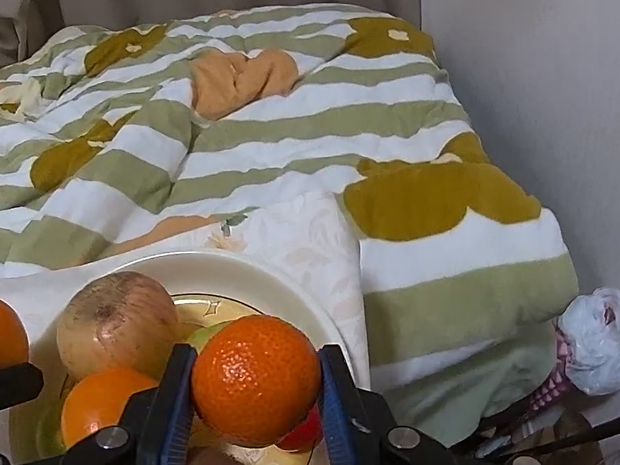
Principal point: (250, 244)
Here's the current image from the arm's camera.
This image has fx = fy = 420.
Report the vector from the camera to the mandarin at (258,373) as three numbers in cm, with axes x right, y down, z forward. [0.1, 2.9, 9.7]
